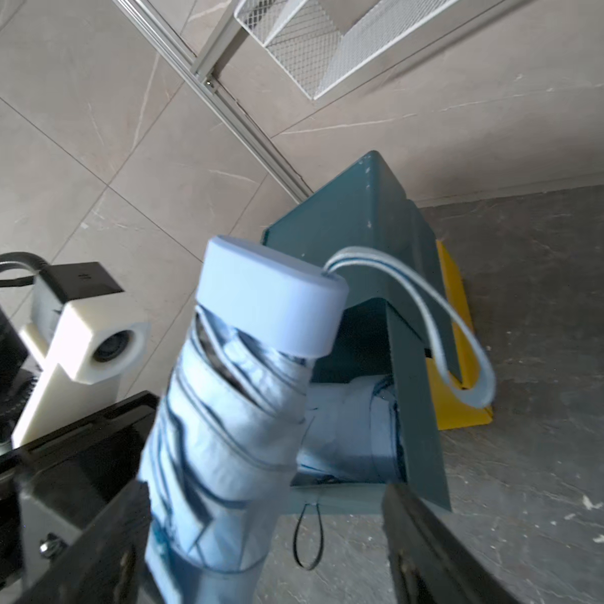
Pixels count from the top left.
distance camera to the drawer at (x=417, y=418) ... 23 cm
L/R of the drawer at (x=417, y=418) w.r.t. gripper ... right
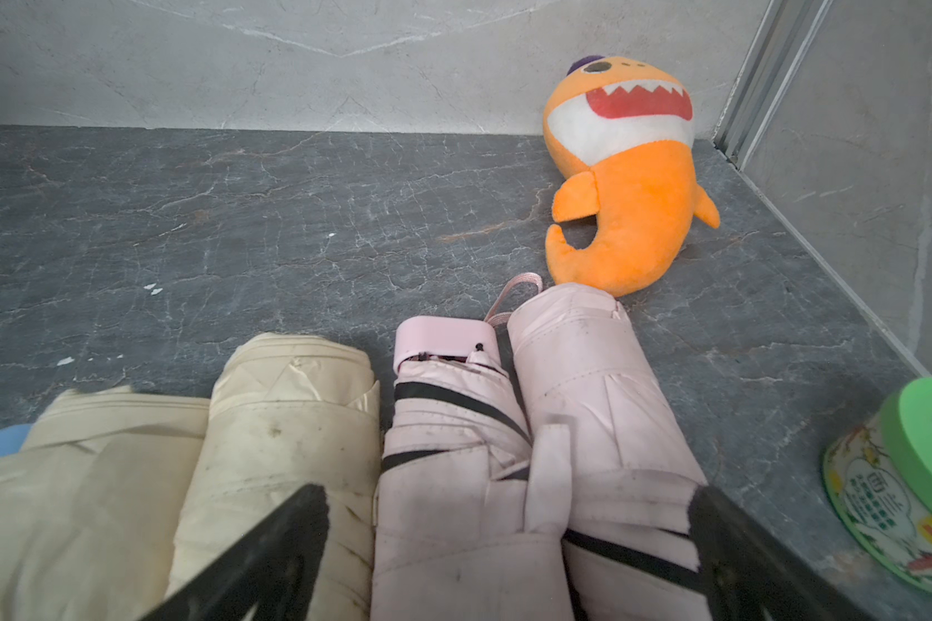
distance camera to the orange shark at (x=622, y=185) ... 25 cm
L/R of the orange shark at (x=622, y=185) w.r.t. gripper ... right
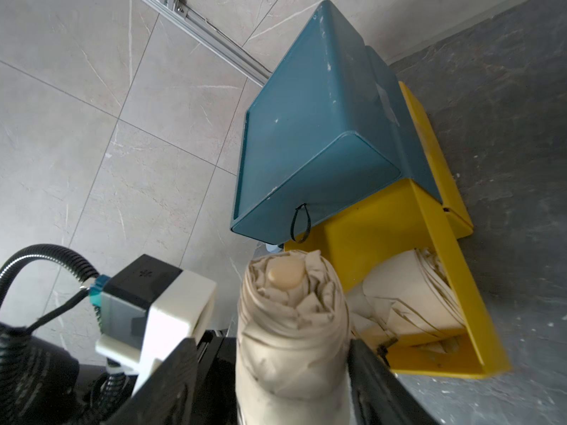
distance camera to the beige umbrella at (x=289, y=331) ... 8 cm
